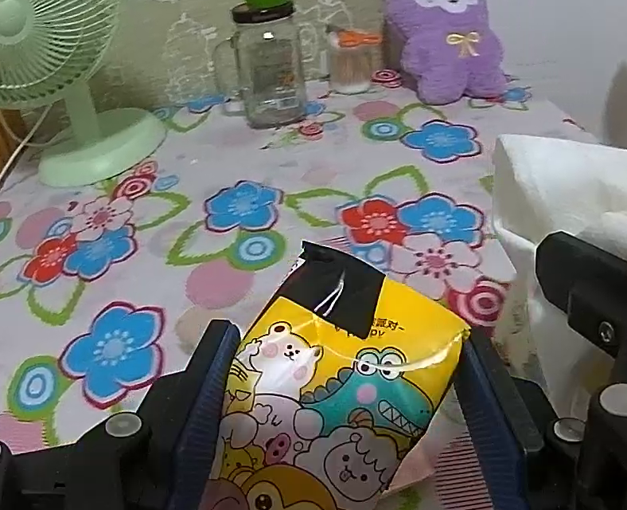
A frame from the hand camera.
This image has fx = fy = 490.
point (385, 58) z-depth: 67 cm
measured distance point (2, 293) to point (185, 417): 39 cm
nearest to cam (point (2, 293)|point (36, 213)): Point (2, 293)
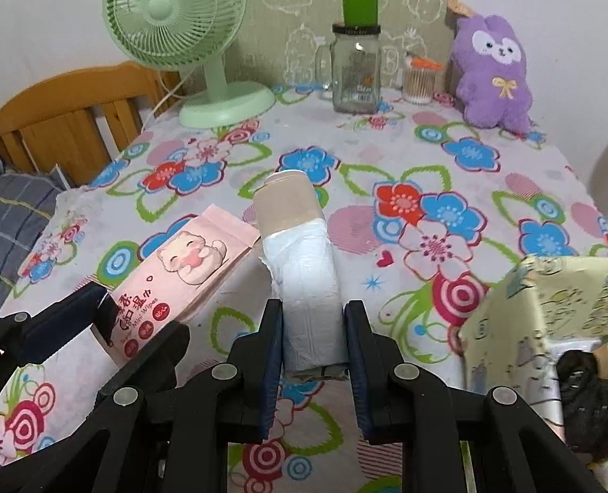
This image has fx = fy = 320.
point (505, 268) z-depth: 25 cm
measured distance point (110, 301) to point (97, 278): 18 cm
nearest to cam (point (392, 362)|point (304, 40)): Point (392, 362)
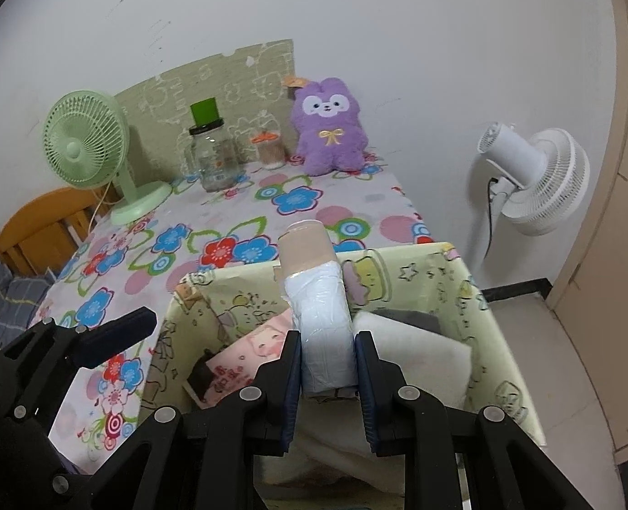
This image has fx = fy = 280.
point (278, 421) z-depth: 7 cm
measured distance point (511, 195) to point (374, 194): 38 cm
nearest to cam (point (484, 230)|point (374, 194)): Point (374, 194)
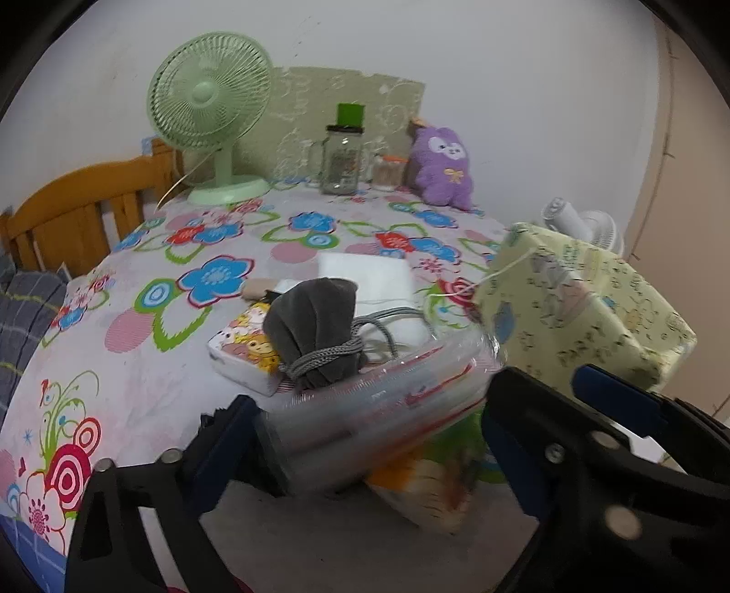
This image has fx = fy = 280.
point (369, 337) z-depth: 16 cm
measured distance point (369, 337) to point (442, 252): 25 cm
nearest to cam (point (378, 131)|point (256, 182)): Point (256, 182)
